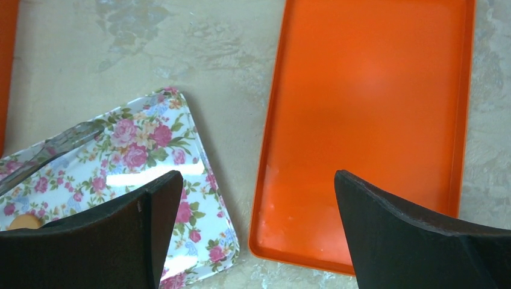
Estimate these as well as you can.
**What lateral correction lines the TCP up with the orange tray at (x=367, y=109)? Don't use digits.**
right: twelve centimetres

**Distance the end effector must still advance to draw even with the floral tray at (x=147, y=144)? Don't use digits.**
eleven centimetres

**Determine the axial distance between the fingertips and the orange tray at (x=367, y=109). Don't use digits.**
thirteen centimetres

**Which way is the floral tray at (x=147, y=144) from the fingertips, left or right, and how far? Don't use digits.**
left: thirteen centimetres

